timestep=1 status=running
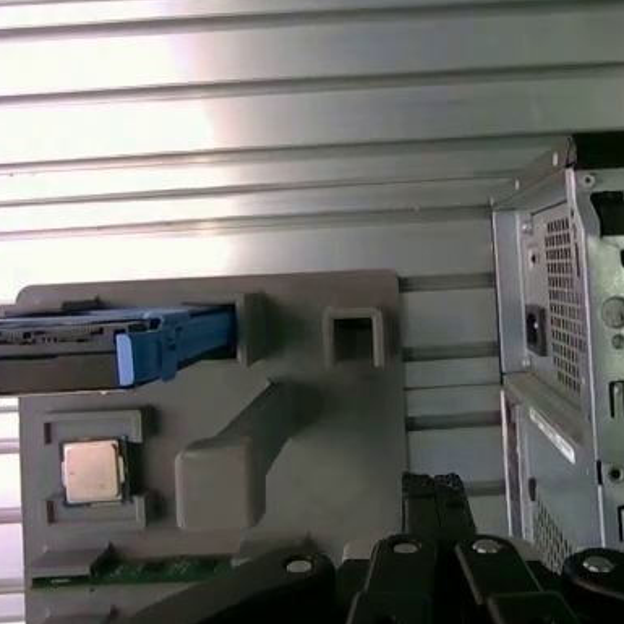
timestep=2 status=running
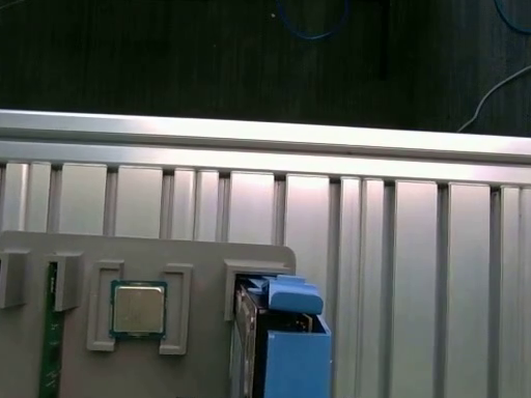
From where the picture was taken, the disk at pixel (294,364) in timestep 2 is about 5 inches away.
